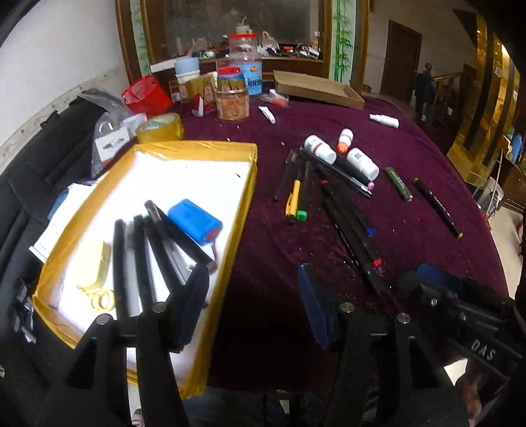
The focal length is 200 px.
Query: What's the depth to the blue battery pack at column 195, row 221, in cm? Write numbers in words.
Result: twenty-two centimetres
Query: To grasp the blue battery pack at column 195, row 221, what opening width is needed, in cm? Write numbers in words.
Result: three centimetres
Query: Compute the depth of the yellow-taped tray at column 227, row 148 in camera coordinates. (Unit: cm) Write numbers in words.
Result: thirty centimetres
